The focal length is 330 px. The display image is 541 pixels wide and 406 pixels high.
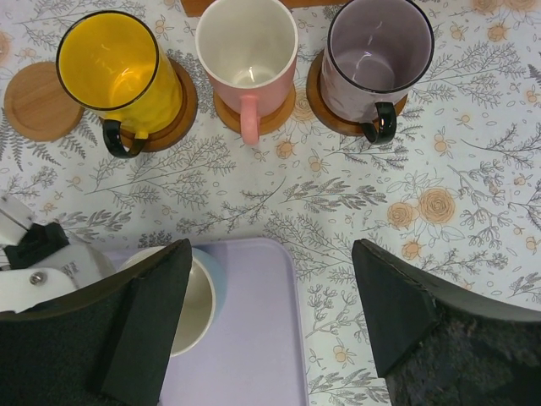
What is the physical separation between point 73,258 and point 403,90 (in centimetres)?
26.0

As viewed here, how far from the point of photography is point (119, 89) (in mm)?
350

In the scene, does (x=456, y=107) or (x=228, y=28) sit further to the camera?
(x=456, y=107)

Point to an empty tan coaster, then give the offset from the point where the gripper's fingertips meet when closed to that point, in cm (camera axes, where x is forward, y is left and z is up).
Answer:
(39, 100), offset (21.6, 26.1, 13.8)

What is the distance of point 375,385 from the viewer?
0.34 metres

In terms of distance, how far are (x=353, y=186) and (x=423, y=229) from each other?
0.285ft

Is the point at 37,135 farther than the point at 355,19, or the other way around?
the point at 37,135

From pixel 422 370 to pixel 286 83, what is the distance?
9.72 inches

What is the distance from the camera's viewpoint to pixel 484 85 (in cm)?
36.4

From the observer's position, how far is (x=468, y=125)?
0.36 meters

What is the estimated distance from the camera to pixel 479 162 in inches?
14.07

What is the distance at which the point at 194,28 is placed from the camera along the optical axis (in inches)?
14.79

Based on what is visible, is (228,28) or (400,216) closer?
(228,28)

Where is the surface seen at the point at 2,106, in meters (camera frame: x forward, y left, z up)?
(0.373, 0.309, 0.114)

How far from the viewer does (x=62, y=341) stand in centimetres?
6.0

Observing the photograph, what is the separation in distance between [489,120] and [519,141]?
40 mm

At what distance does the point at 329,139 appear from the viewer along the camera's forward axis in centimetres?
36.2

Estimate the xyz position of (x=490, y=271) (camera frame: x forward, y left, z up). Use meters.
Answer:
(0.347, -0.230, -0.069)

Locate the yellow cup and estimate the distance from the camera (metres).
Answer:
(110, 64), 0.327 metres
